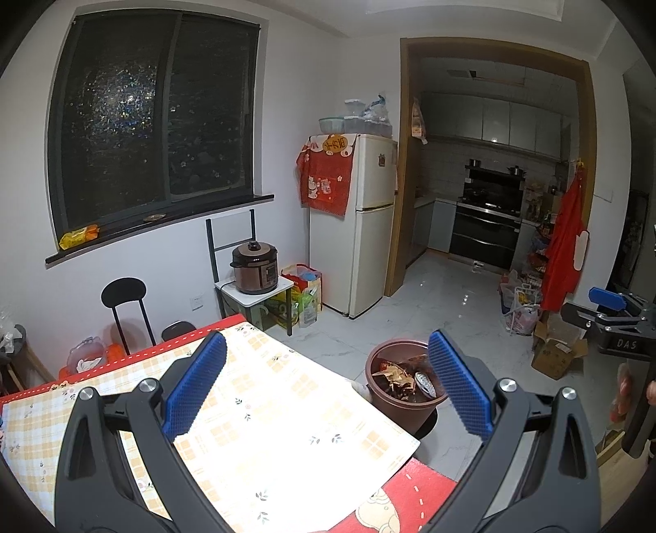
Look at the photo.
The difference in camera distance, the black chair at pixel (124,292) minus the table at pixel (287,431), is 45 cm.
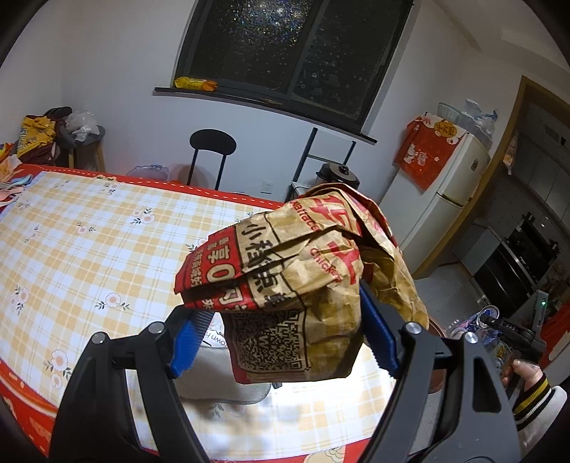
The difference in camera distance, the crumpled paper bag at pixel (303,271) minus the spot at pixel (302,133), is -131 cm.
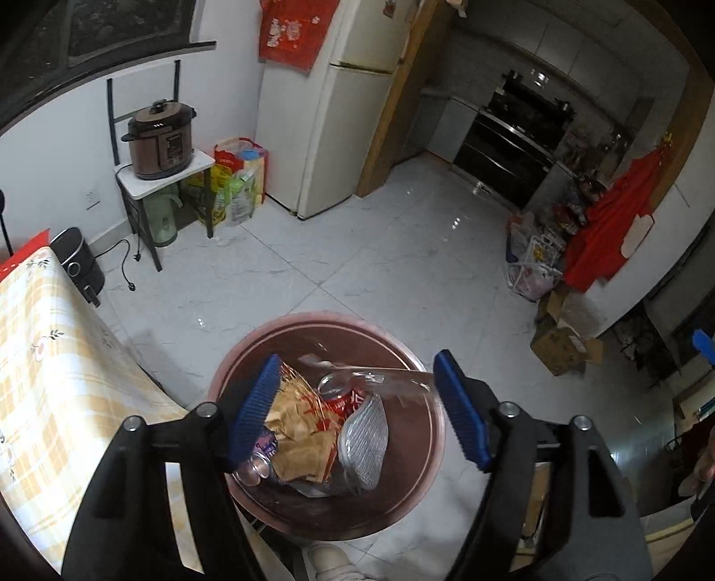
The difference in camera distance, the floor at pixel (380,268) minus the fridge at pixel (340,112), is 37 cm.
